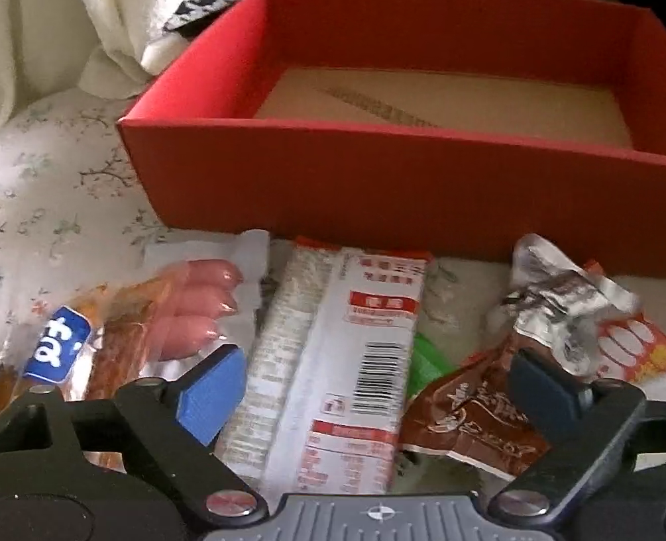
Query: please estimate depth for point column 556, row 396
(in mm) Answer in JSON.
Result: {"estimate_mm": 95}
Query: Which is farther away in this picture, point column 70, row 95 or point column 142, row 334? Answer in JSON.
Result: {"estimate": "point column 70, row 95"}
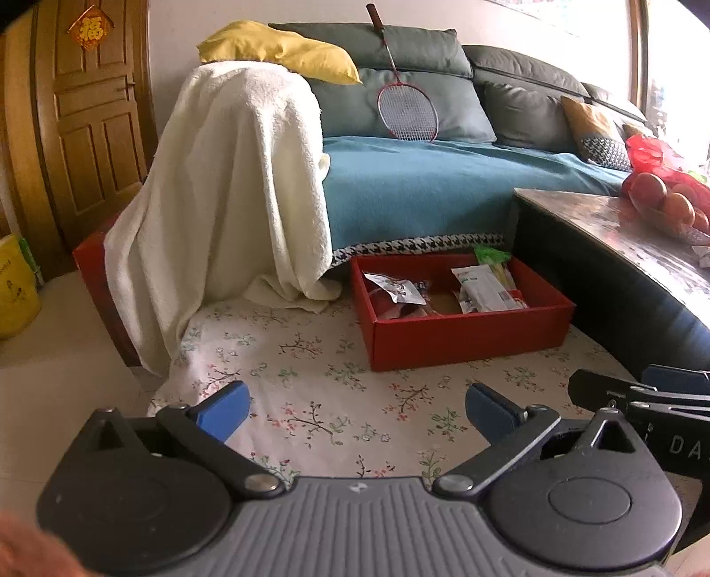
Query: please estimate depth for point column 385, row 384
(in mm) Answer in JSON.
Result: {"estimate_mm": 369}
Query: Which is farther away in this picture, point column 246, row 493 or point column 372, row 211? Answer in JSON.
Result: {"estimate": "point column 372, row 211"}
